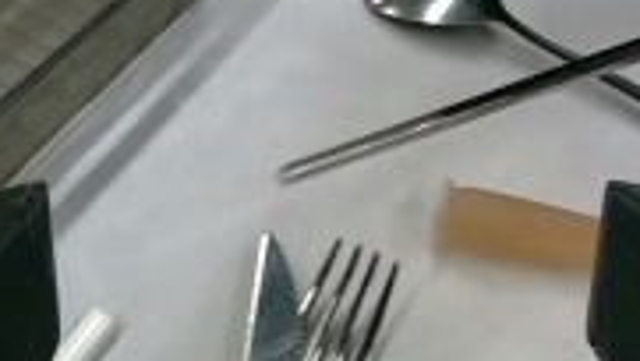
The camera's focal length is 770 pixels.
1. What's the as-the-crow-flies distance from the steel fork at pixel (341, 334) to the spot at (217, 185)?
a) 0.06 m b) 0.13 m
a)
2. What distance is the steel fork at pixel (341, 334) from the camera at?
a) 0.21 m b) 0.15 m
a)
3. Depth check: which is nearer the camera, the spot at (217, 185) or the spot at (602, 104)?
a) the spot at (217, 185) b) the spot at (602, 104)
a)
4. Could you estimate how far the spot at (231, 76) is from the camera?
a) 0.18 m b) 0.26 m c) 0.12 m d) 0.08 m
b)
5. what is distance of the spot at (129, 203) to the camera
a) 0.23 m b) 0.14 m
a)
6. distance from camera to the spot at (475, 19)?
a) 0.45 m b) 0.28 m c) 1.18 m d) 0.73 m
b)
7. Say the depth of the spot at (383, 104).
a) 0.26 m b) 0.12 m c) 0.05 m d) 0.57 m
a)
